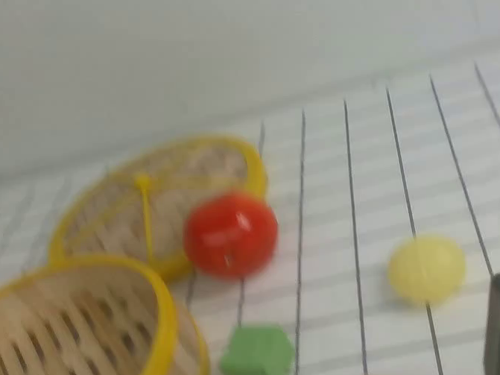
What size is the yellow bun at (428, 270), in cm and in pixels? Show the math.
Real size ≈ 5.4 cm
Edge pixels: (387, 270), (466, 270)
Apparent size = 466 - 387 = 79 px
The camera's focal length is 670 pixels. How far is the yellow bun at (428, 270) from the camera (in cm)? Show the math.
Depth = focal length × real size / apparent size = 670 × 5.4 / 79 = 45.8 cm
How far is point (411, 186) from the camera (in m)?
0.589
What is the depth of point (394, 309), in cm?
48.2
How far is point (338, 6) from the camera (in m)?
0.694
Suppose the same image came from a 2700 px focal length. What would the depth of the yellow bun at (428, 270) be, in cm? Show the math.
Depth = focal length × real size / apparent size = 2700 × 5.4 / 79 = 184.6 cm
